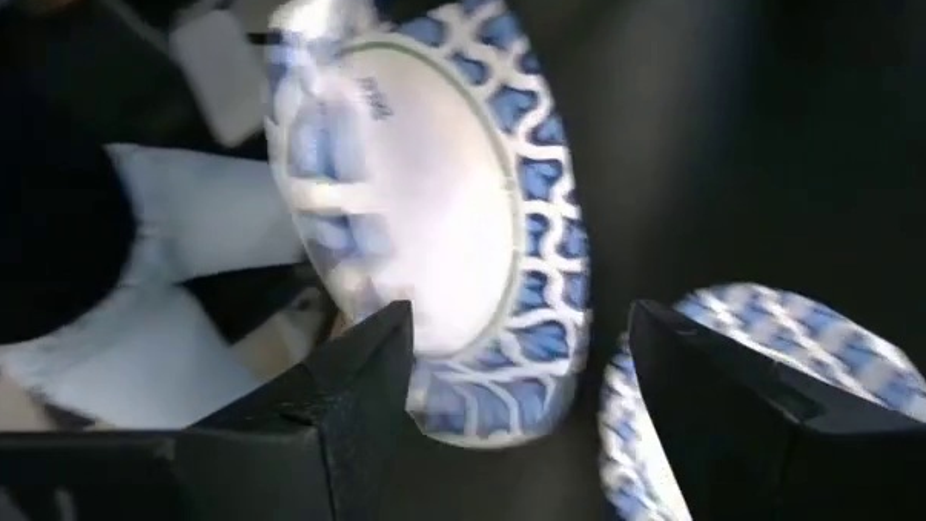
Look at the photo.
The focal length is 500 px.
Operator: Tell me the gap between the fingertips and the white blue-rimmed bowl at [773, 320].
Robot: 274 millimetres
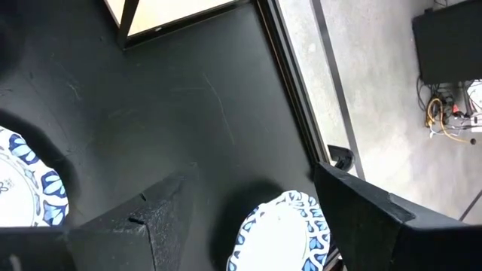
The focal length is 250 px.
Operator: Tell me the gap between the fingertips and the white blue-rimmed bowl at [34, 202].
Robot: 252 millimetres
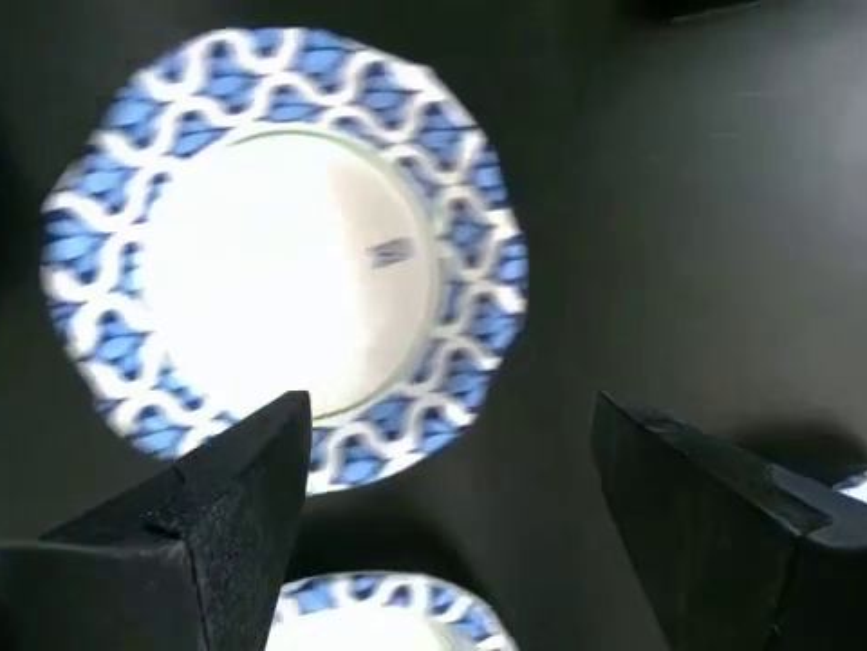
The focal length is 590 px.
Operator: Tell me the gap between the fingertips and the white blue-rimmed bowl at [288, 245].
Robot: 183 millimetres
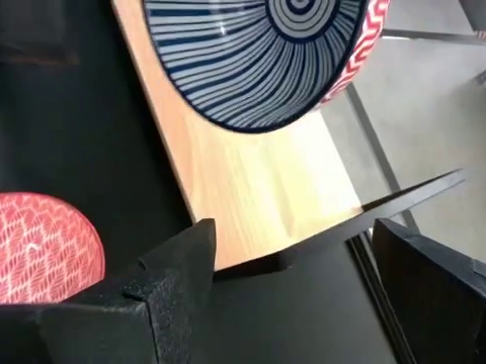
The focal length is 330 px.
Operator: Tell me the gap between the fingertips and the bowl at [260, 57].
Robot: 108 millimetres
